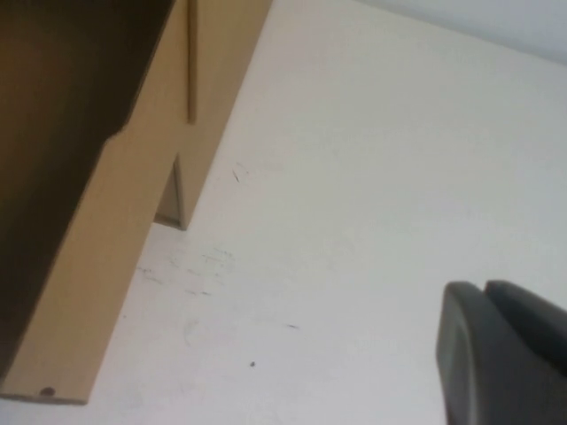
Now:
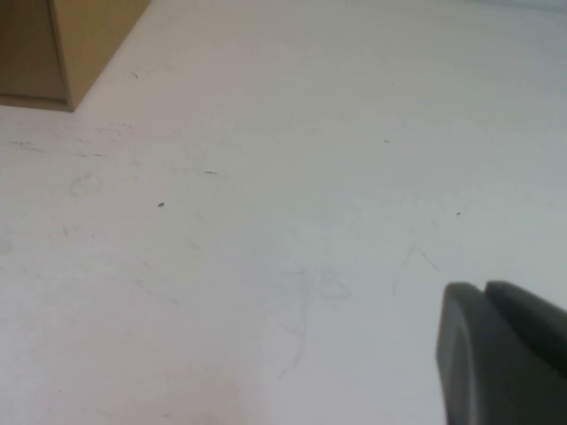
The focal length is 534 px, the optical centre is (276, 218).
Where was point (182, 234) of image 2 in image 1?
[267, 401]
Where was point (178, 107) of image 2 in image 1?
[273, 231]
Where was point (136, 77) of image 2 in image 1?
[239, 182]
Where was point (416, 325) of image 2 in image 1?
out of view
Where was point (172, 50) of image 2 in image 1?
[272, 142]
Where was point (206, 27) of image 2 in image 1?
[307, 104]
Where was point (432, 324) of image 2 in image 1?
out of view
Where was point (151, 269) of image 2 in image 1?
out of view
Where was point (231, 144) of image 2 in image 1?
[314, 289]
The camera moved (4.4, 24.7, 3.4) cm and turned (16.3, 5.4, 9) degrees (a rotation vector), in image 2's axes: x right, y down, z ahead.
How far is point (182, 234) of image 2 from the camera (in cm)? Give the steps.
In image 1: (267, 401)
Lens distortion: small
Corrected for the turn = (267, 401) rotated by (-16.3, -5.4, -9) degrees = (258, 599)
Parallax in y = 599 - 234 = 365 px
Pixels from centre = 599 - 218 = 381 px
Depth = (focal length * move down - pixels from centre * move ahead) / parallax = (534 * 24.7 - 381 * 3.4) / 365 = (13189.8 - 1295.4) / 365 = 11894.4 / 365 = 32.6 cm
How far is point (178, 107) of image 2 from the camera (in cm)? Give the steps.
In image 1: (273, 231)
Lens distortion: small
Corrected for the turn = (273, 231) rotated by (-16.3, -5.4, -9) degrees = (236, 393)
Parallax in y = 393 - 107 = 286 px
Pixels from centre = 393 - 218 = 175 px
Depth = (focal length * move down - pixels from centre * move ahead) / parallax = (534 * 24.7 - 175 * 3.4) / 286 = (13189.8 - 595) / 286 = 12594.8 / 286 = 44.0 cm
